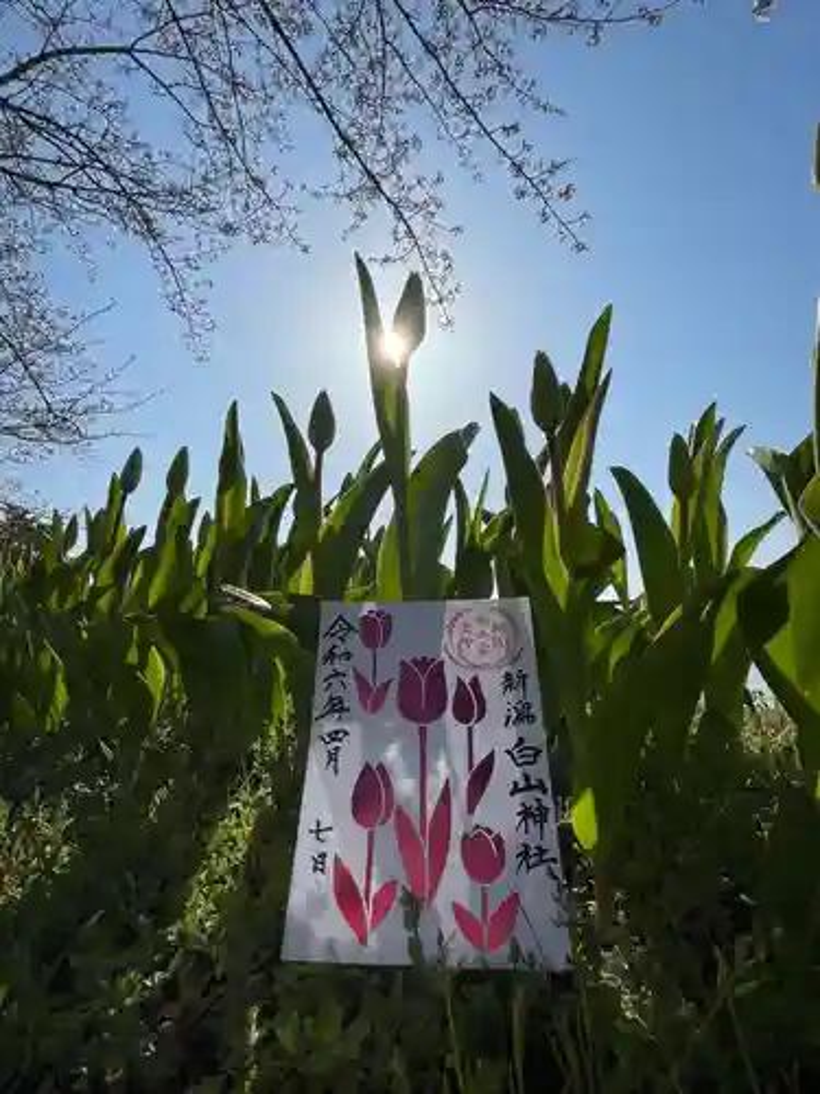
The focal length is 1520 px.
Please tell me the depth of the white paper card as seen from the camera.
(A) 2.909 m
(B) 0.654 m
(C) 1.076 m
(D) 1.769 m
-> B
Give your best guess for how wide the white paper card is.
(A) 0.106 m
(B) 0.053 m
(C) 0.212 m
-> A
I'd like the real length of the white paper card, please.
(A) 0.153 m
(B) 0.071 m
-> A
